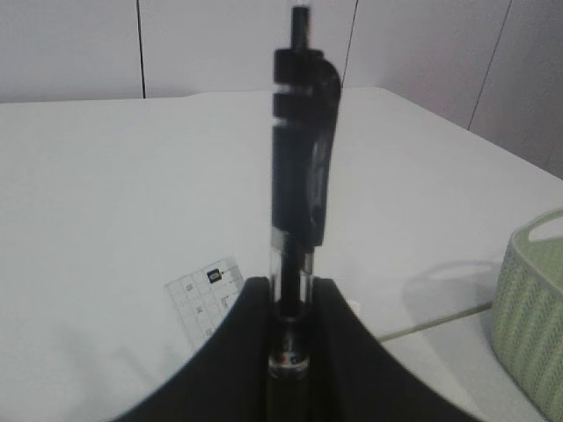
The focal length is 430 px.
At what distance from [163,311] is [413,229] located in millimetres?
269

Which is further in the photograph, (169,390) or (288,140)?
(288,140)

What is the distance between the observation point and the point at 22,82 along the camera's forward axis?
67.6cm

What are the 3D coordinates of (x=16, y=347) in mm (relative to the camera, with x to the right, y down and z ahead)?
(-176, 100, 288)

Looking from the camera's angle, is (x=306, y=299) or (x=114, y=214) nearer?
(x=306, y=299)

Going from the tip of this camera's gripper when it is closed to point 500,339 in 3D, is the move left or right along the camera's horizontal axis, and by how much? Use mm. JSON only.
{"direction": "right", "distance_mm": 151}

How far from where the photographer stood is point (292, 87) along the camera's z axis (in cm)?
9.5

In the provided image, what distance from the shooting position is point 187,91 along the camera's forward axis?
0.781 metres

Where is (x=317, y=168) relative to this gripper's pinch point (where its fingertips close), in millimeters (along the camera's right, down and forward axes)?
(6, -38, -20)

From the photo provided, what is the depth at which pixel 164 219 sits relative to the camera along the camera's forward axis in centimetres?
43.2

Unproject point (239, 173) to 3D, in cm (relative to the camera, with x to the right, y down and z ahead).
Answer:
(-5.2, -2.8, 53.1)

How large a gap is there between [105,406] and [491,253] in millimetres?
366

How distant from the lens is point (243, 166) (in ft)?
1.805

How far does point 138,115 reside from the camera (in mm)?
661

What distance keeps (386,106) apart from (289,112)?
2.471ft

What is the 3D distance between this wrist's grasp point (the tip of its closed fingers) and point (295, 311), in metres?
0.014

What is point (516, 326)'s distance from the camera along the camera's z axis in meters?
0.285

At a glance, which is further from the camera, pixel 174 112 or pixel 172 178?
pixel 174 112

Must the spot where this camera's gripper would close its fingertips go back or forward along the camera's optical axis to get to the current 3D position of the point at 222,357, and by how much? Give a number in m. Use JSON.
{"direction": "back", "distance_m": 0.041}

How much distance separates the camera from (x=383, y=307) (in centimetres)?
35.5

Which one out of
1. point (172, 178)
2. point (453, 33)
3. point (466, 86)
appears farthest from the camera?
point (466, 86)

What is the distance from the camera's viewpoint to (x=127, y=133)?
1.982 feet

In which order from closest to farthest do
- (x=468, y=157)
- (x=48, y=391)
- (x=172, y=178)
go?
(x=48, y=391) → (x=172, y=178) → (x=468, y=157)

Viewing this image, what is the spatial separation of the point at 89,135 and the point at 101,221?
0.213 meters

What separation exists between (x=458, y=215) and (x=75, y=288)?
0.396 m

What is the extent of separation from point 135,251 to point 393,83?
28.31 inches

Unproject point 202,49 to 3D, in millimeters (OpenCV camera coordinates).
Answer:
(-137, -253, 750)
